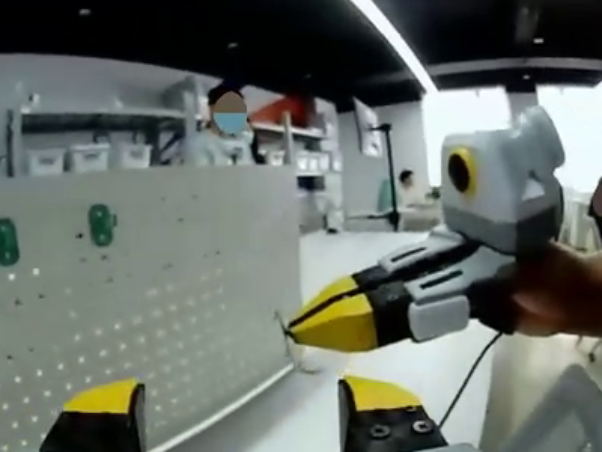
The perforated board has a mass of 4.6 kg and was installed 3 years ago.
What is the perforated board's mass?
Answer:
The perforated board's mass is 4.6 kg.
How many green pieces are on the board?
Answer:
Two
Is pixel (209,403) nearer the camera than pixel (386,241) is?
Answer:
yes
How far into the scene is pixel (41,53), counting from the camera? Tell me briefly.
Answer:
Around 1.80 metres.
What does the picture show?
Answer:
A hand holds a grey and black gripper with yellow tips beside a perforated board on a white table, with people and shelves in the background.
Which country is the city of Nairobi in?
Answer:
Kenya
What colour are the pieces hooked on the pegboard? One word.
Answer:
Green
